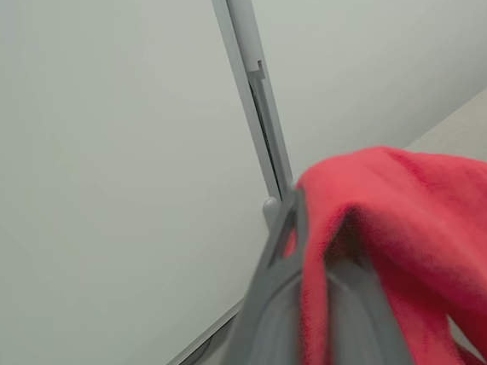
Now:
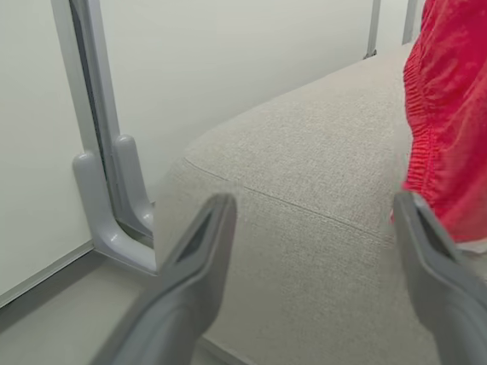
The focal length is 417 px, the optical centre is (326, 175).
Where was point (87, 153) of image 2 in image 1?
[272, 199]
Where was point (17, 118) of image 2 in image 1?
[224, 181]
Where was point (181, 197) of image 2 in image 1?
hidden
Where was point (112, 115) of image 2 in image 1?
[286, 165]
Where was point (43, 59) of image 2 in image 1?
[236, 133]
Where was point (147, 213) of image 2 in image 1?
hidden
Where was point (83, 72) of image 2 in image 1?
[263, 136]
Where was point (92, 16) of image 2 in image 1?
[266, 91]
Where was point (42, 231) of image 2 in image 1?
[246, 263]
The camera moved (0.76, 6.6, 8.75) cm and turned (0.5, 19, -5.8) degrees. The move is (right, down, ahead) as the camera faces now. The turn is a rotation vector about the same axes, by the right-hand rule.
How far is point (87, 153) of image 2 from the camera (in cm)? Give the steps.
In image 1: (272, 199)
Lens distortion: small
Corrected for the turn = (272, 199) rotated by (-0.5, -19, 5.8) degrees = (117, 192)
Parallax in y = 192 - 153 = 39 px
Pixels from centre = 192 - 175 = 17 px
Depth = (focal length * move down - pixels from centre * move ahead) / parallax = (417 * 6.6 - 17 * 8.75) / 39 = (2752.2 - 148.75) / 39 = 2603.45 / 39 = 66.8 cm
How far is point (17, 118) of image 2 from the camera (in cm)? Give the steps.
In image 1: (224, 181)
Lens distortion: too large to triangulate
Estimated depth ~ 56.4 cm
